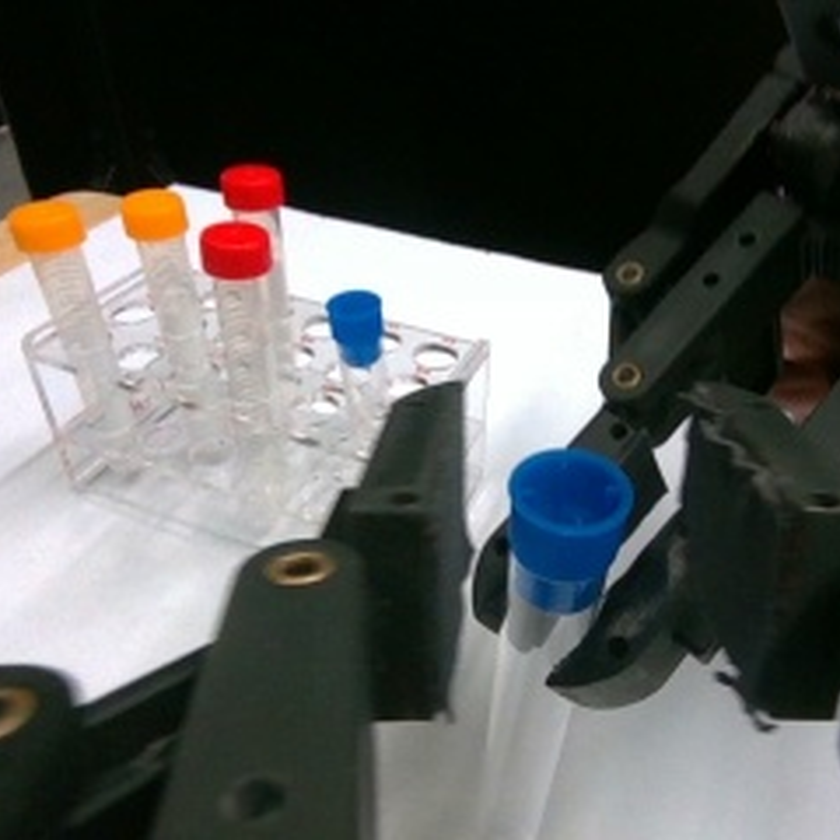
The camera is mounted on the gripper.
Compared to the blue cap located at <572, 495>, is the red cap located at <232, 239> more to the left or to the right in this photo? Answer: left
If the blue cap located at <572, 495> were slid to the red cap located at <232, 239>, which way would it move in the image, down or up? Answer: up
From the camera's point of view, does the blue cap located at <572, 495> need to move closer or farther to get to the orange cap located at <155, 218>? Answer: farther
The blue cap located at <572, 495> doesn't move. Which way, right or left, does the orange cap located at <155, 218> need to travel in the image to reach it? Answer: right
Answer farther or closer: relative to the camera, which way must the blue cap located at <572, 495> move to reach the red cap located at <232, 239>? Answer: farther
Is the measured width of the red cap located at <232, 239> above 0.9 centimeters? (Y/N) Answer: Y
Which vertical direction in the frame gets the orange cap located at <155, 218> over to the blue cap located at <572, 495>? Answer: down
